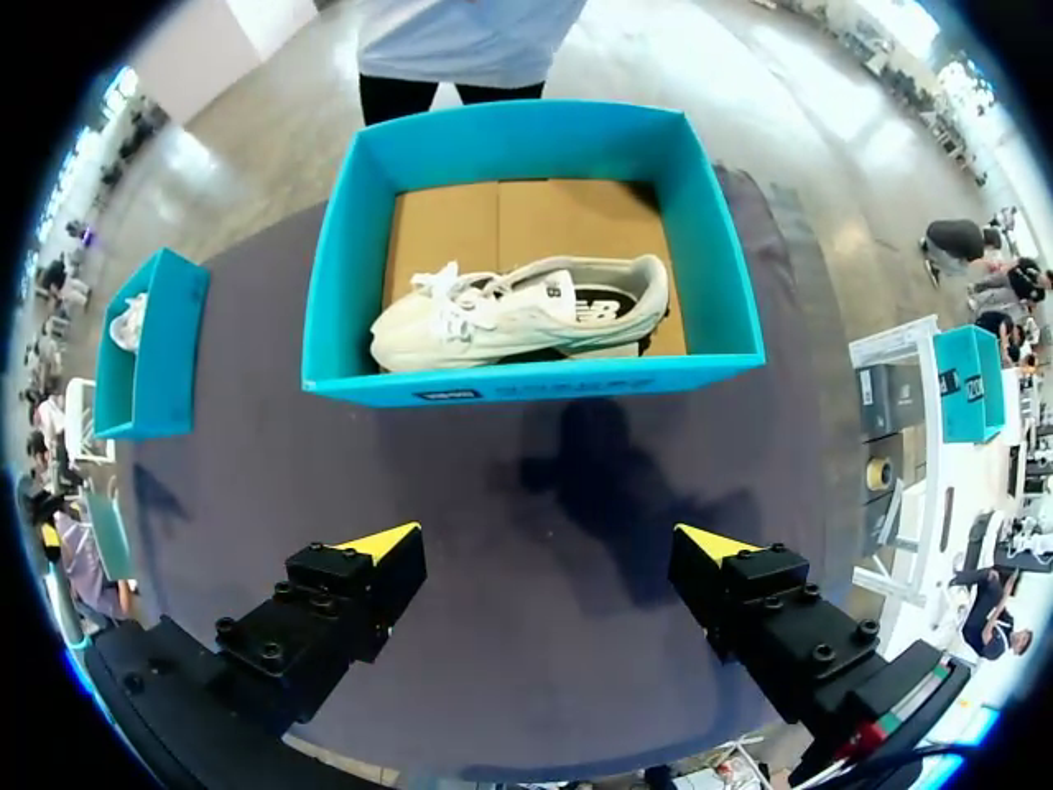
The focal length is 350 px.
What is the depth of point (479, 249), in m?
0.376
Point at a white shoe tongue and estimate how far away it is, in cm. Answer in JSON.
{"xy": [553, 292], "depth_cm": 27.6}
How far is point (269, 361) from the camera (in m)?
0.360
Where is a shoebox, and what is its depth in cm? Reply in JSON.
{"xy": [491, 188], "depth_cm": 38.4}
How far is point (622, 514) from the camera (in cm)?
36.0
